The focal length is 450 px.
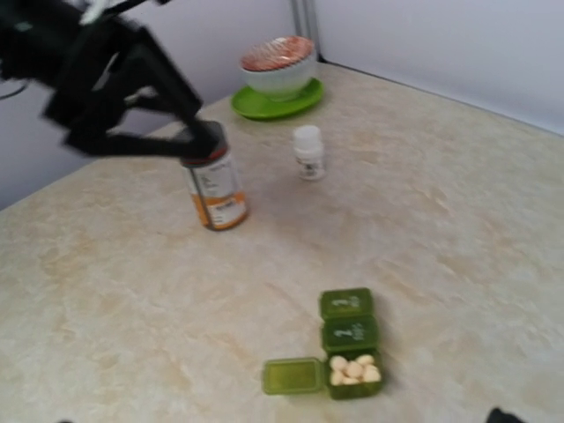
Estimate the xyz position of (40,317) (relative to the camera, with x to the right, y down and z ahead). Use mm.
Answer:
(-244, 109, 423)

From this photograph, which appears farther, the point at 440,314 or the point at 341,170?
the point at 341,170

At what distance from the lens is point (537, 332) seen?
12.35 inches

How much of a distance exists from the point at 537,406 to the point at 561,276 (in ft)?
0.431

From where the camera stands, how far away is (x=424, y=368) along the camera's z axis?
312 millimetres

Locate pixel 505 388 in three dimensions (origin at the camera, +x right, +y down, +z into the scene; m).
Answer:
(0.161, 0.125, 0.285)

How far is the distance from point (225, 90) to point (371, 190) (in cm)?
44.9

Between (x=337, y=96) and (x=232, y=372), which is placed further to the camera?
(x=337, y=96)

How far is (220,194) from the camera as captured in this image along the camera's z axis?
452 millimetres

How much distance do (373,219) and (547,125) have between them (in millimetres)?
313

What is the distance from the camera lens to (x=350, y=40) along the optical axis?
799 millimetres

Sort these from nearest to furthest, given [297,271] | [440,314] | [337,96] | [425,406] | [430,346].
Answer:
[425,406] → [430,346] → [440,314] → [297,271] → [337,96]

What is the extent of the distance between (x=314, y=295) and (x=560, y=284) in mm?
215

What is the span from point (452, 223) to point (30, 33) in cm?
39.0

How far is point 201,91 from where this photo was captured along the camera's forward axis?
80.6 cm

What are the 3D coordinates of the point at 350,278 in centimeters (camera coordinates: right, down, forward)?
(6.5, 5.9, 39.7)

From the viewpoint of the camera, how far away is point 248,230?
47.6 cm

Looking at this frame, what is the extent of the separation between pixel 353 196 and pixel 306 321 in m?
0.173

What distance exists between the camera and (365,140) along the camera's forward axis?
1.899 feet

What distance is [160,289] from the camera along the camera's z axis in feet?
1.402

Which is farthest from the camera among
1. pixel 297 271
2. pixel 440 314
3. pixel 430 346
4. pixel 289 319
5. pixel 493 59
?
pixel 493 59

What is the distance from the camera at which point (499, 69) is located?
0.576 metres

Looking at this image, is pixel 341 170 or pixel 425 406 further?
pixel 341 170
